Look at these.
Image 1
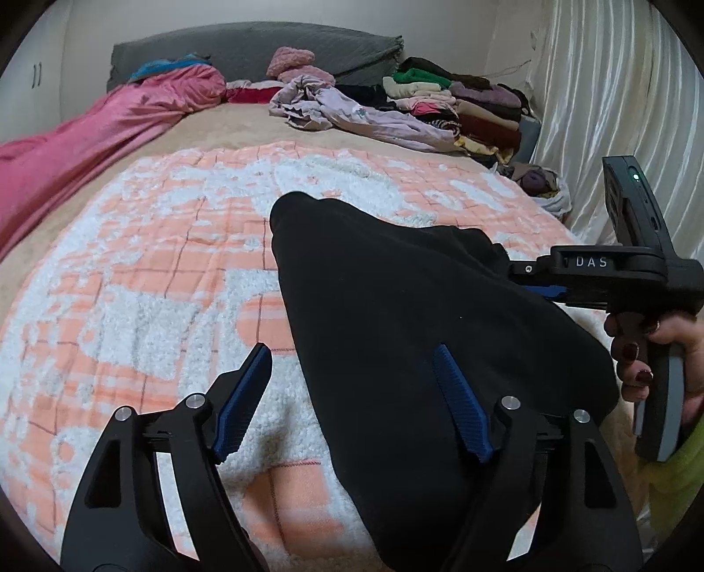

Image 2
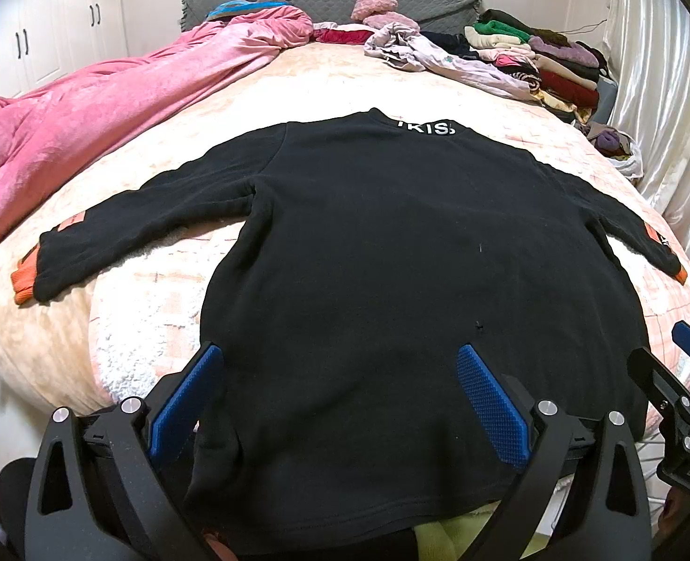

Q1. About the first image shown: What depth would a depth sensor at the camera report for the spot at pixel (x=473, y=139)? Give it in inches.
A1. About 57.3 inches from the camera.

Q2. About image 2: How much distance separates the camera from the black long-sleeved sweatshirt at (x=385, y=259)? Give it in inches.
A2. Around 8.3 inches.

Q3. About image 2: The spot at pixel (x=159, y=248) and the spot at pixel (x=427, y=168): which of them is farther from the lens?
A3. The more distant is the spot at pixel (x=427, y=168).

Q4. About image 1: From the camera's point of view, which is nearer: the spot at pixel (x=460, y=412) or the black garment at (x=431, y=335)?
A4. That would be the spot at pixel (x=460, y=412).

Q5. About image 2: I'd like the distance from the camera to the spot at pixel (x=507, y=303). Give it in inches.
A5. 7.6 inches, roughly.

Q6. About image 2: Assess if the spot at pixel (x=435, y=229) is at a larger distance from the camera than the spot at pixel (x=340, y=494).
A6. yes

